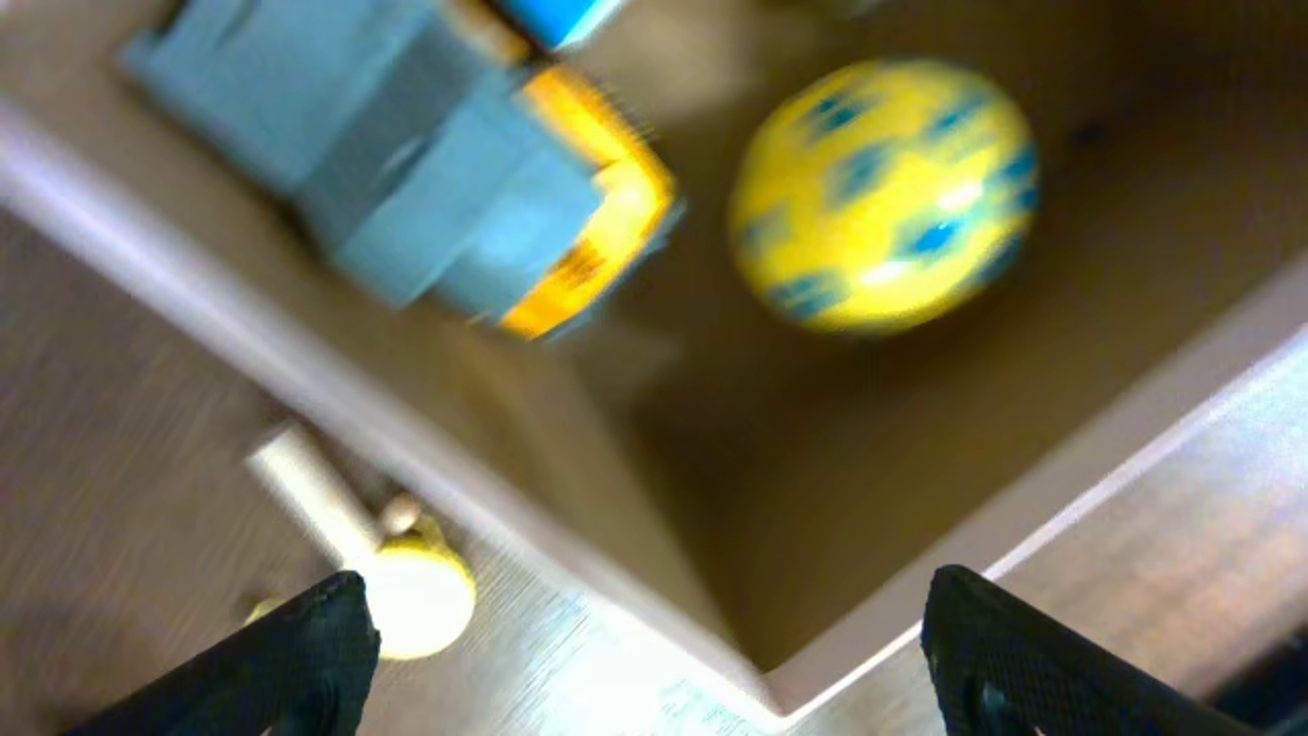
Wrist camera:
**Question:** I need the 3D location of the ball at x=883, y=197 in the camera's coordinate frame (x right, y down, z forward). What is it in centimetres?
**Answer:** (4.9, -3.7, 14.3)

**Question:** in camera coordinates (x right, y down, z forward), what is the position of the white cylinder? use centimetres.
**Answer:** (-11.6, 2.9, 20.8)

